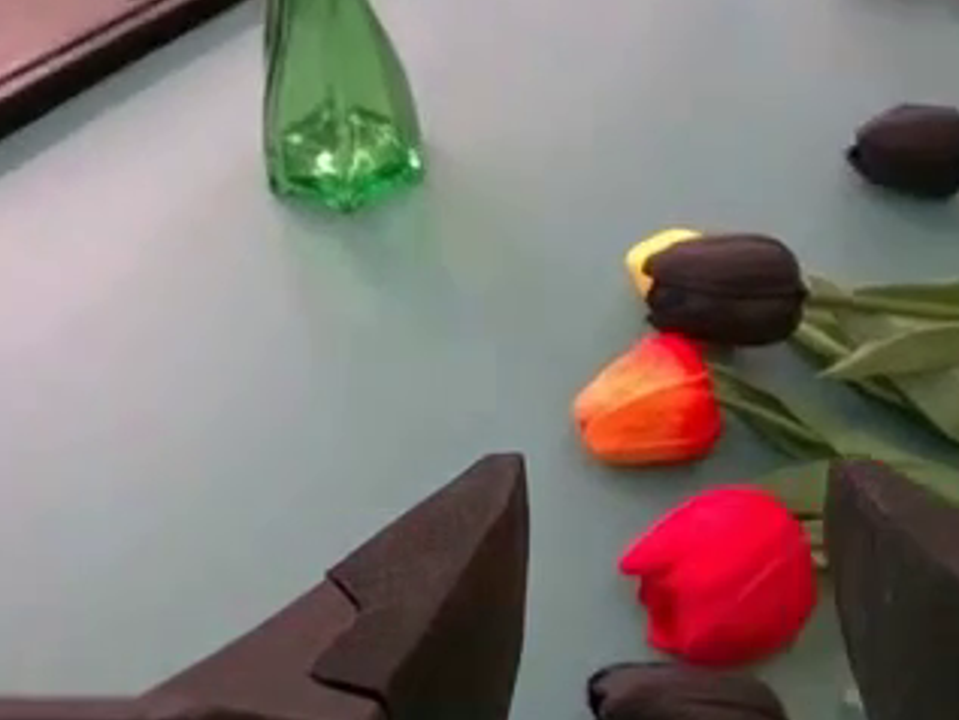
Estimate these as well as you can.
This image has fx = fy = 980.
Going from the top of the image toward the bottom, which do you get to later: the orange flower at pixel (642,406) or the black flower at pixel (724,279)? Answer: The orange flower
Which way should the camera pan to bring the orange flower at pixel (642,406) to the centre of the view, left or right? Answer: Right
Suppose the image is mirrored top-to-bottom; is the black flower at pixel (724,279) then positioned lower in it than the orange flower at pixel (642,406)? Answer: Yes
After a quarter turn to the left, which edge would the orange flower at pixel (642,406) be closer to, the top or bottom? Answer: Top
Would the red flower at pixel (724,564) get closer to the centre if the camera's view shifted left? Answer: No
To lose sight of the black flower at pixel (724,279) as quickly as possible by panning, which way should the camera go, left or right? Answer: Left
